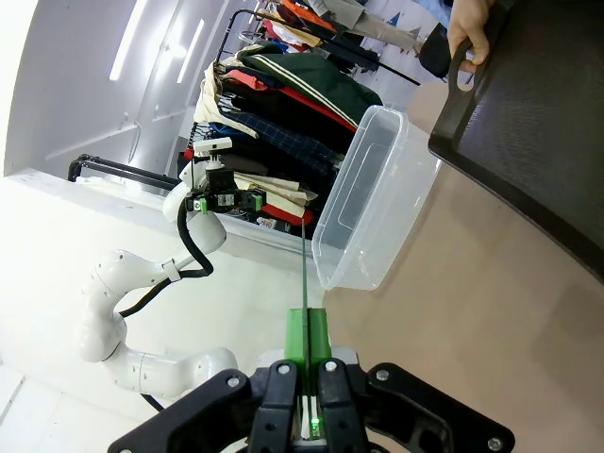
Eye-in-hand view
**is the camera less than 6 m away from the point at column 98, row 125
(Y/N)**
Y

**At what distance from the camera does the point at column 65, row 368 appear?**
It's 2.08 m away.

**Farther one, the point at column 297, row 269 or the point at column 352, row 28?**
The point at column 352, row 28 is further away.

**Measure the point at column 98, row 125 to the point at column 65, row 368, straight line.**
The distance is about 2.15 m.

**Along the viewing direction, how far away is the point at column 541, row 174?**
0.27 m from the camera.

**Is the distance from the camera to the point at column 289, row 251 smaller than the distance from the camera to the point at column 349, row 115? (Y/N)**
N

